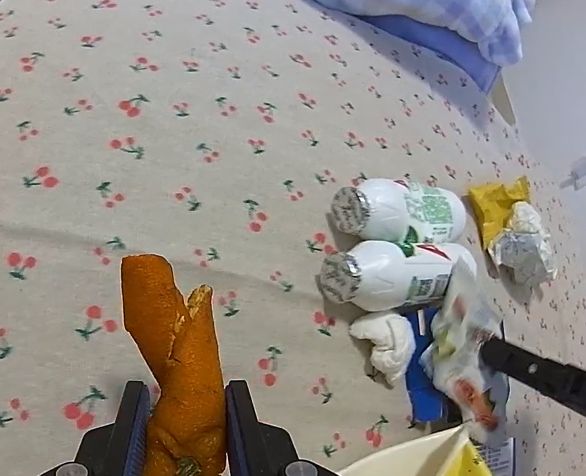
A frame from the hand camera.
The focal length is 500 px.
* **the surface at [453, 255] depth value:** 25 cm
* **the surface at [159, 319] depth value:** 10 cm
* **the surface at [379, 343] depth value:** 21 cm
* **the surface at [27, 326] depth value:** 14 cm
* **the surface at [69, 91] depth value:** 20 cm
